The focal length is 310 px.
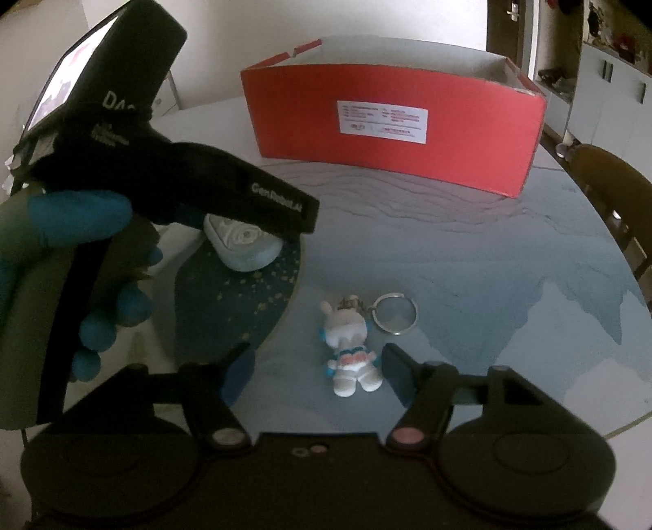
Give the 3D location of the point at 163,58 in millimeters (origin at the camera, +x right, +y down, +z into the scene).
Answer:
(-67, -94, 92)

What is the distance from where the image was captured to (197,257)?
0.227m

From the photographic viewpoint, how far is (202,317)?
7.48 inches

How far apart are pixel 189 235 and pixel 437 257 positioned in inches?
7.99

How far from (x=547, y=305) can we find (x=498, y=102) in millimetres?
152

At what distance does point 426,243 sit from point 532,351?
10.7cm

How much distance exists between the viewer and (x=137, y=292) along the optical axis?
12.4cm

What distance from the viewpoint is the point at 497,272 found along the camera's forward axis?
0.186 metres

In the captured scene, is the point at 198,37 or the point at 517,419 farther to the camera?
the point at 198,37

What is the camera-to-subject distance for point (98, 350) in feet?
0.345

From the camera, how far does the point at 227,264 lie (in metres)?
0.210

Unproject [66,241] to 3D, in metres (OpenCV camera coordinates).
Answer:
(-0.086, -0.012, 0.076)

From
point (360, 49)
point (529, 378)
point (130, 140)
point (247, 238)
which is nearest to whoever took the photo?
point (130, 140)

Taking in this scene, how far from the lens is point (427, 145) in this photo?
0.231 m

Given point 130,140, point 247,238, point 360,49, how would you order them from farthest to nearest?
point 360,49 → point 247,238 → point 130,140

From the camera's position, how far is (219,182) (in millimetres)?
114

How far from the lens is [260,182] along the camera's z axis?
126mm

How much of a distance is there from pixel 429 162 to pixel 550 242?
0.128 meters

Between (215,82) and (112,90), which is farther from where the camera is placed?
(215,82)

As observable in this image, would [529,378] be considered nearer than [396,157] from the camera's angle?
Yes

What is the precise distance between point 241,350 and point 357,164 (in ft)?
0.730

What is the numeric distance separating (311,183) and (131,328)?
19.8cm

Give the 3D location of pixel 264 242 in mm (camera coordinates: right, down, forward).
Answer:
(-39, -24, 206)
